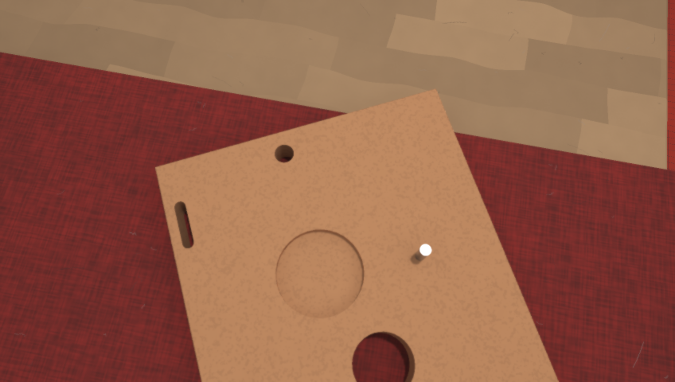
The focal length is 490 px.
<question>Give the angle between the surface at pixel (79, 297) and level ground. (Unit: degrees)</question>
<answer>0</answer>
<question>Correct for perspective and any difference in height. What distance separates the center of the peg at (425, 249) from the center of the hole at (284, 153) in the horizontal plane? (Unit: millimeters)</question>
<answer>90</answer>
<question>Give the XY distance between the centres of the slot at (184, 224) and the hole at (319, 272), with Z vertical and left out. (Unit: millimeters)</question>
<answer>75</answer>
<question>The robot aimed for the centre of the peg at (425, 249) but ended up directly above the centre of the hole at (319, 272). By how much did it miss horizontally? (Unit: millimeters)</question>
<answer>52</answer>
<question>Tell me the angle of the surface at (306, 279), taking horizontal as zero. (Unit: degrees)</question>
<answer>0</answer>
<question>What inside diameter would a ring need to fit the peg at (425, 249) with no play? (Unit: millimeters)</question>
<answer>5</answer>
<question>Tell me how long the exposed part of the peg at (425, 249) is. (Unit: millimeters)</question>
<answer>16</answer>
